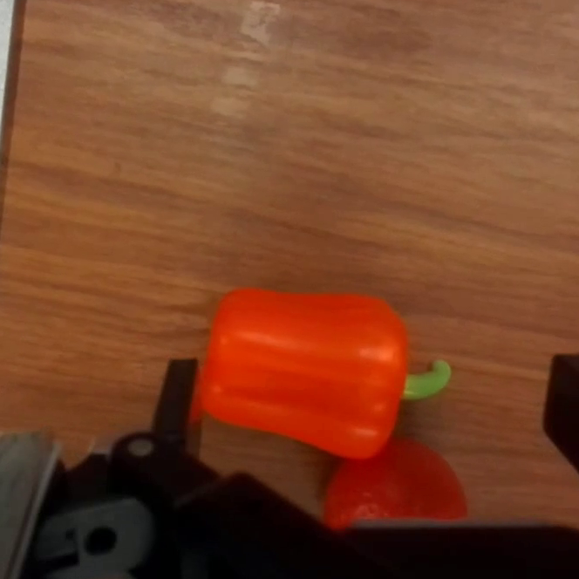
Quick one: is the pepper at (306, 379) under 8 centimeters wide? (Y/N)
Y.
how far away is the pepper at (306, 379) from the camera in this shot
17.4 centimeters.
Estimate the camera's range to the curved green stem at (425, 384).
18.5 centimeters.
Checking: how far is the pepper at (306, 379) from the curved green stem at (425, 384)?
3.7 centimeters.
